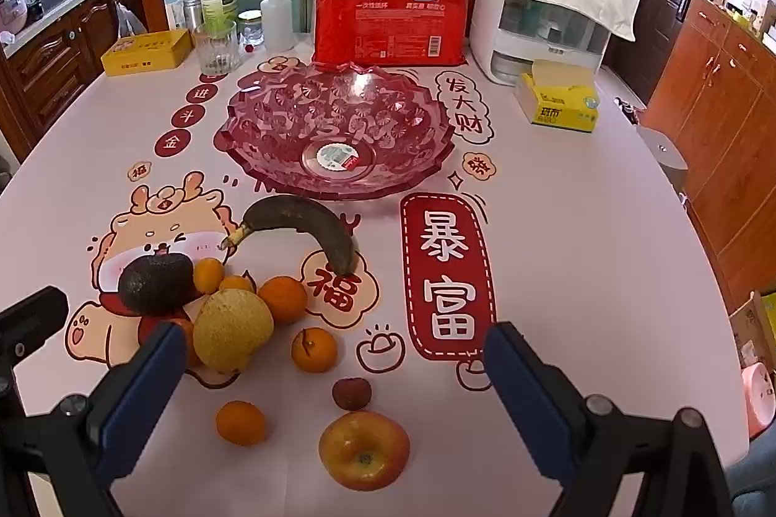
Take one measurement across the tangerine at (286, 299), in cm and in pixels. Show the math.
True size ≈ 4.5 cm
Edges: (272, 277), (299, 319)
Size in pixels = √((299 - 272)² + (319 - 277)²) = 50 px
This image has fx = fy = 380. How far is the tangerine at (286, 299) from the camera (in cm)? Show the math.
Depth = focal length · true size / size in pixels = 380 · 4.5 / 50 = 34.2 cm
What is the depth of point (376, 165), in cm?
48.2
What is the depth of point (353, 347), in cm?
33.1
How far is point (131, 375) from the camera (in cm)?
8.1
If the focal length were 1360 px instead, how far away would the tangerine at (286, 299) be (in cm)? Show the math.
Depth = focal length · true size / size in pixels = 1360 · 4.5 / 50 = 122.4 cm
